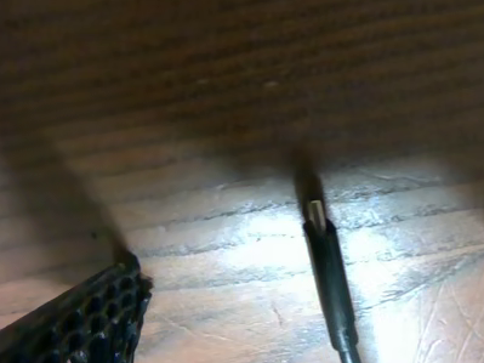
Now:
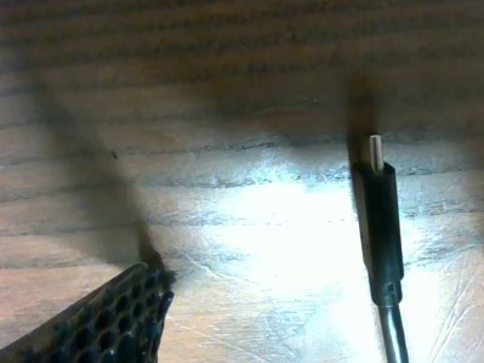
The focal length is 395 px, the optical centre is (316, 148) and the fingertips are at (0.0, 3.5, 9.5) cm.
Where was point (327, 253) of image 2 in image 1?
[295, 304]
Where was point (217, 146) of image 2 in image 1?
[183, 219]
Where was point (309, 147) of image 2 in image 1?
[265, 212]
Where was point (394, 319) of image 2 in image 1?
[353, 362]
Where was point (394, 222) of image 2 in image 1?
[339, 275]
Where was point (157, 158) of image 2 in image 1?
[131, 234]
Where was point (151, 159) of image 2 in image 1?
[126, 235]
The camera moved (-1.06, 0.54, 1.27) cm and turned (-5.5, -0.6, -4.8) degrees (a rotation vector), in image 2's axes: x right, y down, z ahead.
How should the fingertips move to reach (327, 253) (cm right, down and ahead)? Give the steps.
Same point in image 1: (295, 304)
Lens distortion: small
Without the rotation = (295, 304) rotated by (5.5, 0.6, 4.8) degrees = (289, 260)
Parallax in x = 289 - 327 = -38 px
Pixels from centre = 289 - 316 = -27 px
Depth = (focal length * move right - pixels from centre * move ahead) / parallax = (395 * (-1.06) - (-27) * 1.27) / (-38) = (-418.7 - (-34.29)) / (-38) = -384.41 / (-38) = 10.1 cm
Right of the camera = (x - centre x) * depth / focal length = (327 - 316) * 10.1 / 395 = 0.3 cm
Down from the camera = (y - centre y) * depth / focal length = (253 - 148) * 10.1 / 395 = 2.7 cm
Offset = (right, down, depth) - fingertips = (0.3, 2.7, 10.1) - (0.0, 3.5, 9.5) = (0.3, -0.8, 0.6) cm
Would the fingertips close on that exact spot? maybe
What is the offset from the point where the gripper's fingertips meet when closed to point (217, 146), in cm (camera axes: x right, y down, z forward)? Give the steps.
Same point in image 1: (183, 219)
Lens distortion: small
Without the rotation = (183, 219) rotated by (5.5, 0.6, 4.8) degrees = (185, 169)
Parallax in x = 185 - 217 = -32 px
Pixels from centre = 185 - 316 = -131 px
Depth = (focal length * move right - pixels from centre * move ahead) / parallax = (395 * (-1.06) - (-131) * 1.27) / (-32) = (-418.7 - (-166.37)) / (-32) = -252.33 / (-32) = 7.9 cm
Right of the camera = (x - centre x) * depth / focal length = (217 - 316) * 7.9 / 395 = -2.0 cm
Down from the camera = (y - centre y) * depth / focal length = (146 - 148) * 7.9 / 395 = 0.0 cm
Offset = (right, down, depth) - fingertips = (-2.0, 0.0, 7.9) - (0.0, 3.5, 9.5) = (-2.0, -3.5, -1.6) cm
Would the fingertips close on that exact spot? no
